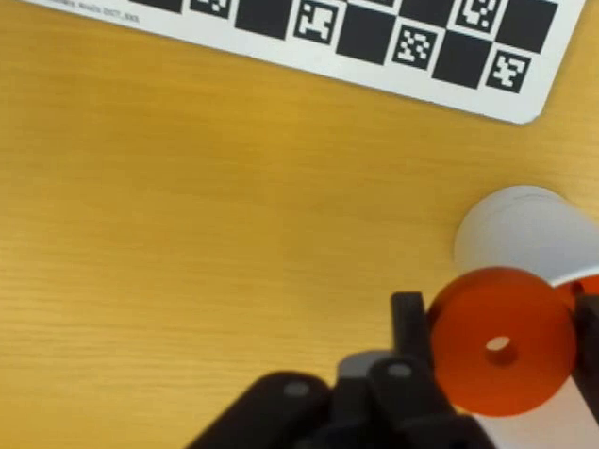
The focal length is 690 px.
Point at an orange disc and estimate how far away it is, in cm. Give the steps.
Pixel: (503, 306)
Edge pixels: (501, 268), (504, 416)
Span in pixels = √((504 − 501)² + (416 − 268)²) = 148 px
Real span ≈ 3.6 cm
Distance = focal length × real span / span in pixels = 690 × 3.6 / 148 = 16.8 cm
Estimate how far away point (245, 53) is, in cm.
27.3
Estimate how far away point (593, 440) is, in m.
0.256
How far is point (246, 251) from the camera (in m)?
0.317
